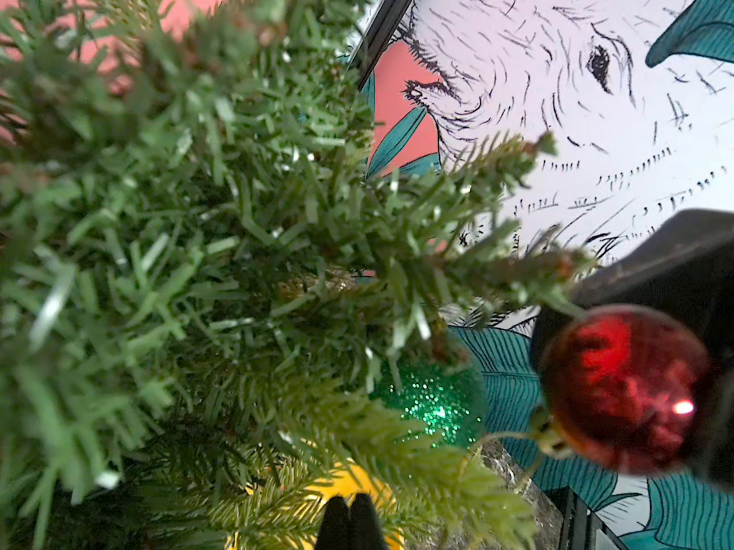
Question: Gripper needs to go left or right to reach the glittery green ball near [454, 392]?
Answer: right

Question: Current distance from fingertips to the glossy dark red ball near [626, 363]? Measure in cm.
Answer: approx. 6.6 centimetres

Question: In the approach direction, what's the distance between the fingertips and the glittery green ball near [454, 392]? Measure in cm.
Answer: approx. 4.4 centimetres

